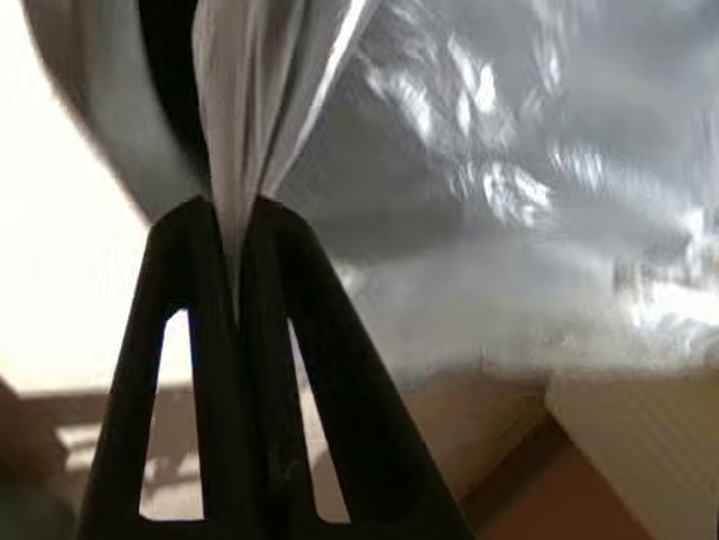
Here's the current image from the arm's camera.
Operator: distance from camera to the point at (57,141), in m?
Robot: Approx. 0.526 metres
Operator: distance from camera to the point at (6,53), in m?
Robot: Approx. 0.465 metres
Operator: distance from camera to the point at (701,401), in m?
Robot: Approx. 0.857 metres
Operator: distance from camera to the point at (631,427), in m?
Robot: Approx. 0.860 metres
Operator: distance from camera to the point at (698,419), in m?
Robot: Approx. 0.848 metres
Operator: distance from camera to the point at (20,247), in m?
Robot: Approx. 0.565 metres
